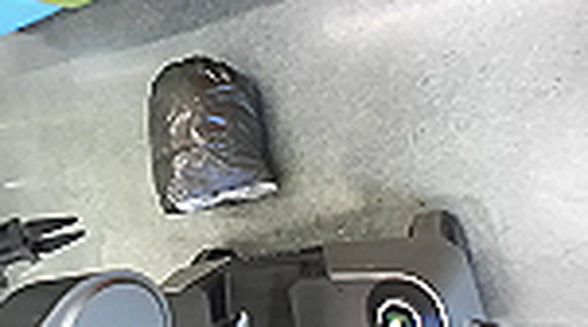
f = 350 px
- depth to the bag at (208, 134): 27.7 inches
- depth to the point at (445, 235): 21.5 inches
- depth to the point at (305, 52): 30.5 inches
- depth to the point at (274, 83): 32.6 inches
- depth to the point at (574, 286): 22.4 inches
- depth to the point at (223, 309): 26.6 inches
